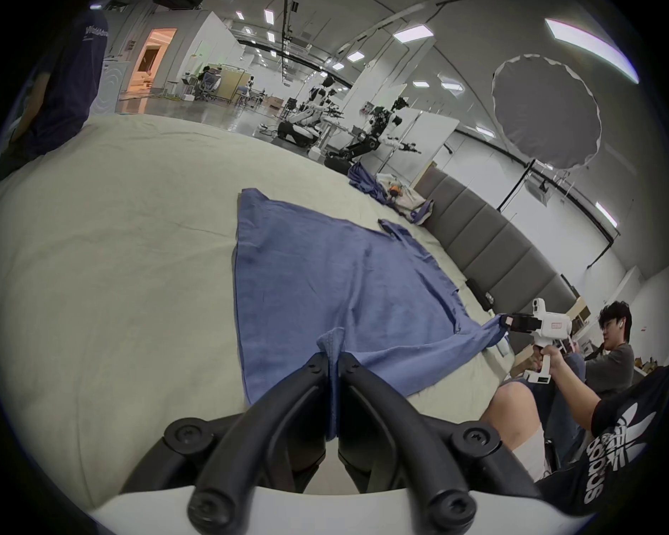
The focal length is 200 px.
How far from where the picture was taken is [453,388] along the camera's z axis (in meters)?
0.271

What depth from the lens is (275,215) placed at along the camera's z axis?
1.180 ft

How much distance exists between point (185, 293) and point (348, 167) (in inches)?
101.41

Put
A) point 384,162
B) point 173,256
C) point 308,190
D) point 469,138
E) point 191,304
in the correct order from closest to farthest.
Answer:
point 191,304
point 173,256
point 308,190
point 384,162
point 469,138

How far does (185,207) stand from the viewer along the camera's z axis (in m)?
0.254

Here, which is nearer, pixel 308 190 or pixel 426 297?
pixel 426 297

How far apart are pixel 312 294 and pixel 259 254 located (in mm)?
93

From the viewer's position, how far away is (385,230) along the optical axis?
635 mm

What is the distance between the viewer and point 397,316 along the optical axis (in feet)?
1.106

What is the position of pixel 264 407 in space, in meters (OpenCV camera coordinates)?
(-0.026, 0.051, 0.060)

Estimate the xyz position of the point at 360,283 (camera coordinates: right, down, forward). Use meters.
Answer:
(0.045, 0.028, 0.349)

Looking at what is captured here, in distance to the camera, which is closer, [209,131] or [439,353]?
[439,353]

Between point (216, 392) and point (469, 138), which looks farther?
point (469, 138)

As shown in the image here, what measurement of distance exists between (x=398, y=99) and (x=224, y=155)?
2682mm

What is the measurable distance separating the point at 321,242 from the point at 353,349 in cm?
21.1

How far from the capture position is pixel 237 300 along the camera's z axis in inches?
8.00

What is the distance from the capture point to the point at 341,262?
1.189 ft

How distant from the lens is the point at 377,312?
317 mm

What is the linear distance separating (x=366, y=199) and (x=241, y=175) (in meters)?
0.565

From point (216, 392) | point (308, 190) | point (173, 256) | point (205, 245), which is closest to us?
point (216, 392)

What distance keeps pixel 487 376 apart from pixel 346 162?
259.2 centimetres

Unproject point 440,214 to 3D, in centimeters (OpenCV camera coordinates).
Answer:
(58.6, -29.6, 99.9)

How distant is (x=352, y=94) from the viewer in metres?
4.286
